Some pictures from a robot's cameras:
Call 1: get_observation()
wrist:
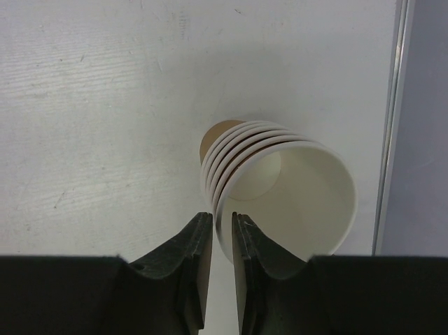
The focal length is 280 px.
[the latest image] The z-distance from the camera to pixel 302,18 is 277 mm.
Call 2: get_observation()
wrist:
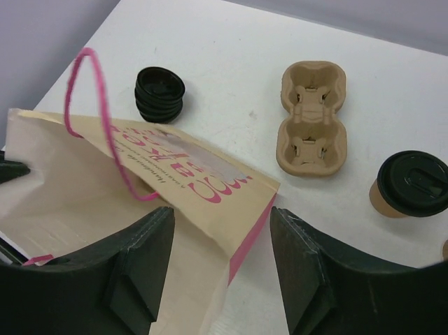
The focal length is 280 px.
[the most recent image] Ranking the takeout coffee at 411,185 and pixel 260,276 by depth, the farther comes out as pixel 260,276.
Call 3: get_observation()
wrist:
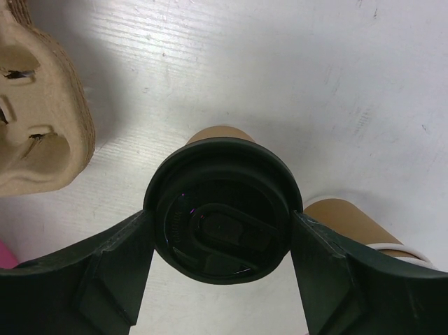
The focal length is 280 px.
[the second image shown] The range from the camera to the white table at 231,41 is 610 mm.
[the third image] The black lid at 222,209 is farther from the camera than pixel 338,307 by 52 mm.
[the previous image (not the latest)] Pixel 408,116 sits 478 mm from the camera.
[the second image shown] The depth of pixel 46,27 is 633 mm.
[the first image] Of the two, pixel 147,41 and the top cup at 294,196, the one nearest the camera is the top cup at 294,196.
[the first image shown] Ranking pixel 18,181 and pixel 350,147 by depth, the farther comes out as pixel 350,147.
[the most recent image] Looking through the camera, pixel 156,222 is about 135 mm away.
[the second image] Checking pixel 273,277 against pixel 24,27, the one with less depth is pixel 273,277.
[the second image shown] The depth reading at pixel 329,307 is 71 mm.
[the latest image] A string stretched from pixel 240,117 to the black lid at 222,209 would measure 109 mm.
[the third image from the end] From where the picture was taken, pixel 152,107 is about 270 mm away.
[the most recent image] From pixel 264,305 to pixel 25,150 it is 276 mm.
